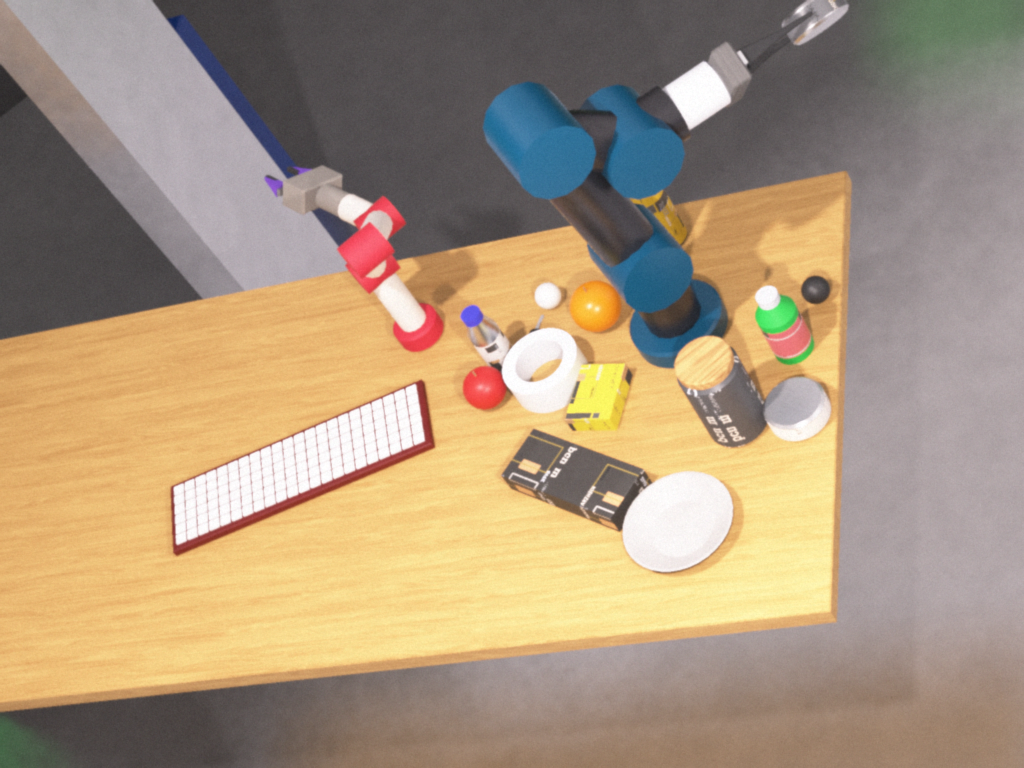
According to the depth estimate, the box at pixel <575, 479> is 2.7 m from the camera.
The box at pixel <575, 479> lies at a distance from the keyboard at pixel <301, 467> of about 0.5 m.
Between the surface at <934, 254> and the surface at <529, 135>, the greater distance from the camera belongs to the surface at <934, 254>.
